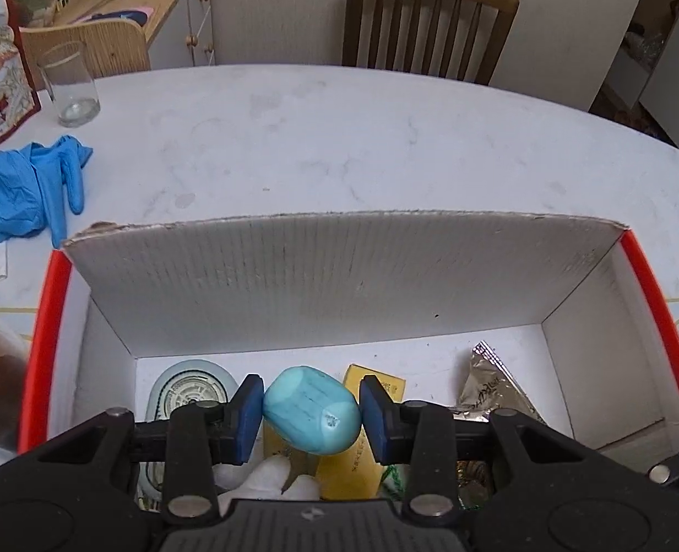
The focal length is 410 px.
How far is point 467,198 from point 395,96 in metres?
0.156

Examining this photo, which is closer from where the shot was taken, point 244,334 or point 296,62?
point 244,334

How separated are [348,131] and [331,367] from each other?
0.749ft

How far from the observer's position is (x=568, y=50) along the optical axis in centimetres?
102.2

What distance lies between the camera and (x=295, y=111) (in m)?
0.376

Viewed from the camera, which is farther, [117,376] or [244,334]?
[244,334]

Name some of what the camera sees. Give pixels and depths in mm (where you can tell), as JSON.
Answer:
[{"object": "white marble table", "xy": [371, 140], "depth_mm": 364}, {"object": "low cabinet", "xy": [173, 2], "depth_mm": 492}, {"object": "crinkled silver foil sachet", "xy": [495, 393], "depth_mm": 200}, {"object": "cardboard box", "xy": [343, 272], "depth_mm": 188}, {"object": "empty drinking glass", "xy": [69, 85]}, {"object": "round grey-green tape dispenser", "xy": [192, 393]}]

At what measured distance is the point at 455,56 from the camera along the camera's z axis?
100.6 centimetres

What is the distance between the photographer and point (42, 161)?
258mm

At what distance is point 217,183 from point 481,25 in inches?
38.77

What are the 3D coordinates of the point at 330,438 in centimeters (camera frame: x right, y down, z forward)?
(-0.2, 5.4, 13.0)

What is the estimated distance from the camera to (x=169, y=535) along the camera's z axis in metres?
0.049

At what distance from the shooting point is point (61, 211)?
10.32 inches

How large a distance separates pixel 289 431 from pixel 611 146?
1.774 ft

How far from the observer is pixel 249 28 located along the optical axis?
929mm

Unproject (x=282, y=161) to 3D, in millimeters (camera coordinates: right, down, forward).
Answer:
(-47, -96, 334)

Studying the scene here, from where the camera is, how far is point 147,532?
1.90 inches

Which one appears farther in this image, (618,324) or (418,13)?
(418,13)
